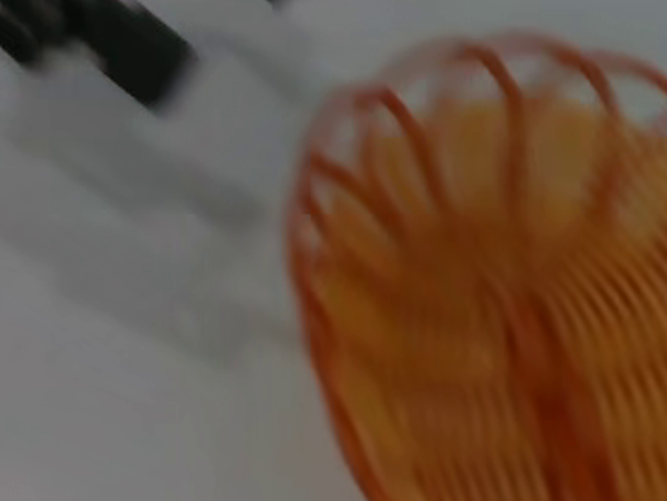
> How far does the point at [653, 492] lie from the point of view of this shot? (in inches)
13.1
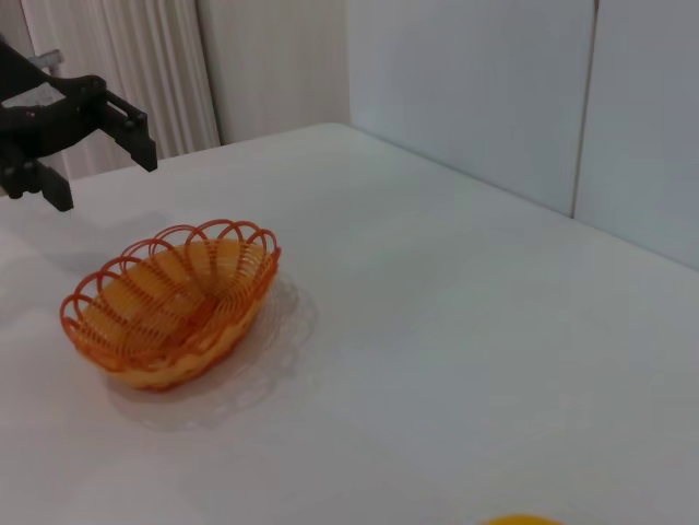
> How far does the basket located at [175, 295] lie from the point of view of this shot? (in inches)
19.5
